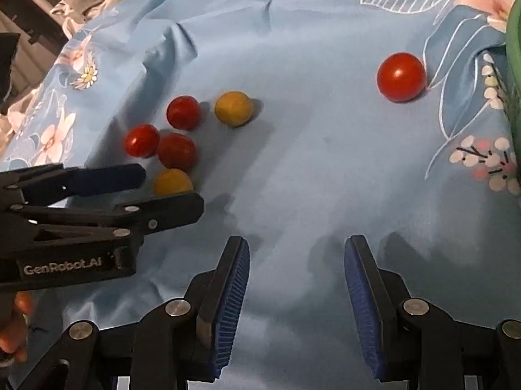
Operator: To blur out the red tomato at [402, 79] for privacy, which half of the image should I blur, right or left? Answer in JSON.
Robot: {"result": "right"}
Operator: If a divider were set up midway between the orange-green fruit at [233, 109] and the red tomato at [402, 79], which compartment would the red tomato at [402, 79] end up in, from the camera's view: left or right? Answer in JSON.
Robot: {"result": "right"}
